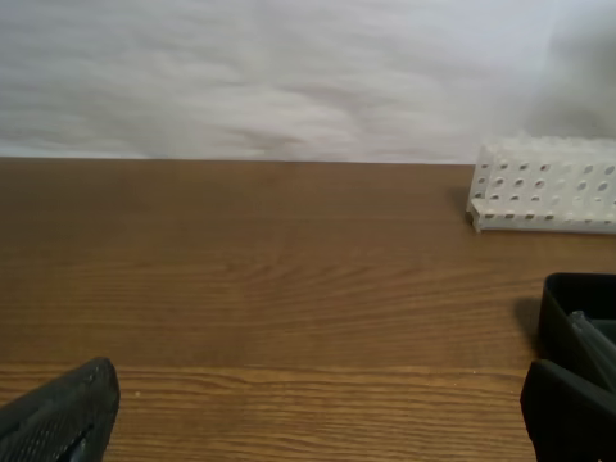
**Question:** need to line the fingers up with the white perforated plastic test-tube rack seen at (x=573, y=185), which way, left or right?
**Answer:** Right.

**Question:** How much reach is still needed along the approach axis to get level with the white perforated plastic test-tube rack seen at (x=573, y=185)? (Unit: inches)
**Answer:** 14.3 inches.

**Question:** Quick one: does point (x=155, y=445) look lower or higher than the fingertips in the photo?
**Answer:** Lower.

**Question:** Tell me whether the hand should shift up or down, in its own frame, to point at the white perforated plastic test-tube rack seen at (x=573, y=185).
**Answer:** Down.

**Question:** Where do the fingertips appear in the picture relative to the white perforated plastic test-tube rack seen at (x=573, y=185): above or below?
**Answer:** Below.

